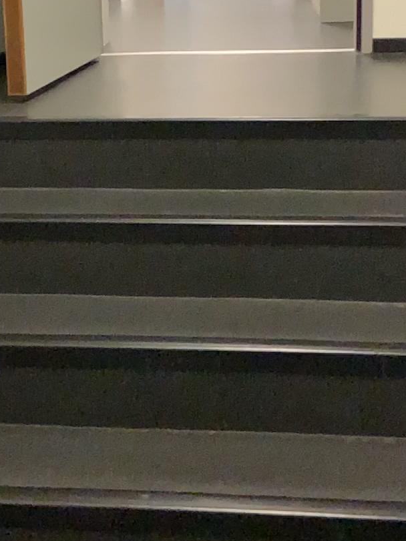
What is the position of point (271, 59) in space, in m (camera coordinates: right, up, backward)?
(0.22, 0.67, -3.32)

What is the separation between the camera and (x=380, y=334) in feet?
6.77

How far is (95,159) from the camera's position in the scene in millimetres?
2463

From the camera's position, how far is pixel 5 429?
207 centimetres

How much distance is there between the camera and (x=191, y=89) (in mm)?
2955

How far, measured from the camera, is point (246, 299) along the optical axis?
7.24ft

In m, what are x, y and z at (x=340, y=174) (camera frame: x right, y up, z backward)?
(0.32, 0.22, -2.42)

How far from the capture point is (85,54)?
306 centimetres

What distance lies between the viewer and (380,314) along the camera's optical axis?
83.6 inches

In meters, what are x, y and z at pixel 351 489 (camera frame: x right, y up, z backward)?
(0.25, -0.37, -1.87)

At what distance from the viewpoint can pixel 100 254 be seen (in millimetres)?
2298

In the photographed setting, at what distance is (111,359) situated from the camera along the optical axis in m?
2.08
